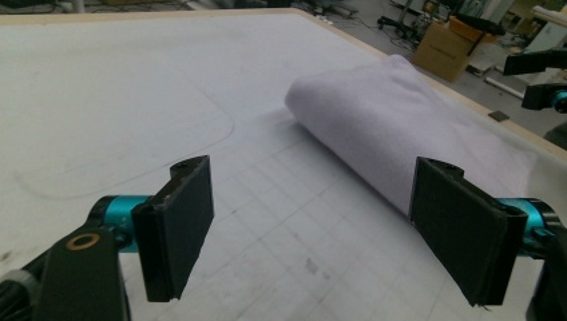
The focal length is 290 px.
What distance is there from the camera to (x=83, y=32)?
0.960 feet

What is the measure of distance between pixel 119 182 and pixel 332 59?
1.093 feet

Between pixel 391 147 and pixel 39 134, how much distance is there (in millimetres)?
233

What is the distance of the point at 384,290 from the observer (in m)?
0.167

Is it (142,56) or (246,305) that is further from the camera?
(142,56)

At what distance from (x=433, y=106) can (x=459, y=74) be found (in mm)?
2633

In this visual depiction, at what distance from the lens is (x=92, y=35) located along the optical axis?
29.4cm

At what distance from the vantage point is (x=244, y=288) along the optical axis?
0.148 metres

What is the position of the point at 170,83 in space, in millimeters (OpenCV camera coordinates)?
(-104, -70, 265)

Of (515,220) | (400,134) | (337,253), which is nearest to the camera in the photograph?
(515,220)

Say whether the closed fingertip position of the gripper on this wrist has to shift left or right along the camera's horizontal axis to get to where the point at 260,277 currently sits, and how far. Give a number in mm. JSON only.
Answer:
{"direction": "left", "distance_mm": 22}

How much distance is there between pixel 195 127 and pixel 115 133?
2.20 inches

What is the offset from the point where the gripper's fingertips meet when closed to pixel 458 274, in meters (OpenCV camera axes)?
(0.036, 0.022, -0.039)

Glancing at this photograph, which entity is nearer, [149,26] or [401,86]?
[401,86]

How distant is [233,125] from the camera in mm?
244

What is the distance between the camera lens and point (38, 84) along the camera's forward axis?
219mm

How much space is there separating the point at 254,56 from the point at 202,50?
62 millimetres

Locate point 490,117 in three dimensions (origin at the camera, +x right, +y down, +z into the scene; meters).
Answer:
(0.331, -0.070, 0.461)

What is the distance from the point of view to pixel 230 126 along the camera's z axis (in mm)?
242

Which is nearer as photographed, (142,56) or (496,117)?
(142,56)

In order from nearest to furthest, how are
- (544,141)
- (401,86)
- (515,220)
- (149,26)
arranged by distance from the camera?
(515,220), (401,86), (149,26), (544,141)

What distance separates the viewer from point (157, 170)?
0.189 m

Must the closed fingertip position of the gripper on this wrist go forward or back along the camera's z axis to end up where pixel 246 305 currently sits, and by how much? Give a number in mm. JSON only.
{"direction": "forward", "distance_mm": 28}

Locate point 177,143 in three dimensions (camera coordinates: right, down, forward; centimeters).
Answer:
(-7.8, -1.2, 21.1)

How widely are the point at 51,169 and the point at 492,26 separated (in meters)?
2.971

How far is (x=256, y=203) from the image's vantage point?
0.189 m

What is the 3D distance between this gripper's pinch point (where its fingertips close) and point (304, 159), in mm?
121
